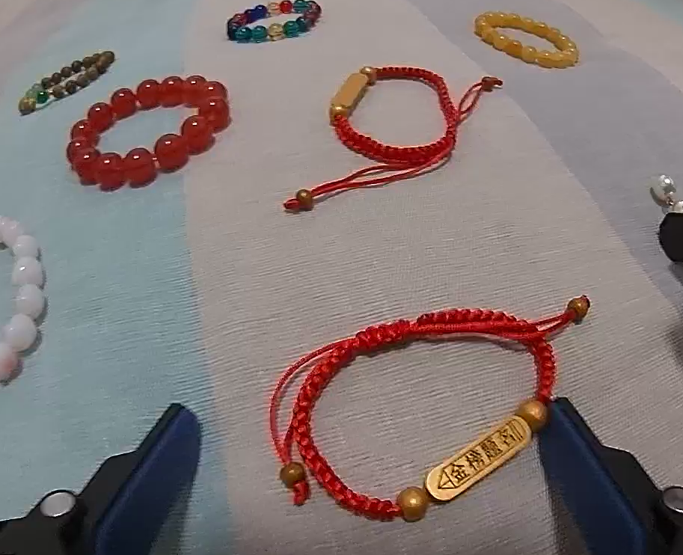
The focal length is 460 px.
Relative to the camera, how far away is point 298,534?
0.09m

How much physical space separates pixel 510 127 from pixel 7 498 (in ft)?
0.75

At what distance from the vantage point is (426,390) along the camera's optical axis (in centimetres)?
11.4

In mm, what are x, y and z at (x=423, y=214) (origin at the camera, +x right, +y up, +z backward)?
(27, 21, -149)

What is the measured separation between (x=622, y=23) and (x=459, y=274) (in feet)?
1.11

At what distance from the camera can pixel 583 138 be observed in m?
0.18

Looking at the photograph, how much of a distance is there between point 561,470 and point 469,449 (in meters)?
0.02

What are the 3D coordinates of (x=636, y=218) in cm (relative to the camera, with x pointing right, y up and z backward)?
(11.3, 2.4, -15.0)

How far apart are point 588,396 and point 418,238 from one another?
70 mm

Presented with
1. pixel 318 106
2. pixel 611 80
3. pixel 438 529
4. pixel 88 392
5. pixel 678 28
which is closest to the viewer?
pixel 438 529

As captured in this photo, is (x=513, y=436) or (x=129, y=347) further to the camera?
(x=129, y=347)

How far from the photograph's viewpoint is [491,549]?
0.292ft

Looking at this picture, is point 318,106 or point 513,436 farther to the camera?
point 318,106

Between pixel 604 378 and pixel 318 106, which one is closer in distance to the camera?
pixel 604 378

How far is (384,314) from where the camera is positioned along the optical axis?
127mm

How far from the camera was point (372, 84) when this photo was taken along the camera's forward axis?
0.649ft

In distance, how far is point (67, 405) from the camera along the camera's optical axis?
11.3cm

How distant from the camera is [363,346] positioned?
0.12m

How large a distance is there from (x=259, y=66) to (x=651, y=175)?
0.20 metres

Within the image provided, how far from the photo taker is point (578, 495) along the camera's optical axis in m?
0.08

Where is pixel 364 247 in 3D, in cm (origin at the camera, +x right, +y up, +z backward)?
(0.7, 0.9, -14.2)

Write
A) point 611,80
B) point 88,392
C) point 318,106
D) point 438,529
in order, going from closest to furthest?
1. point 438,529
2. point 88,392
3. point 318,106
4. point 611,80

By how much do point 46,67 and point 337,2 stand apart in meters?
0.22
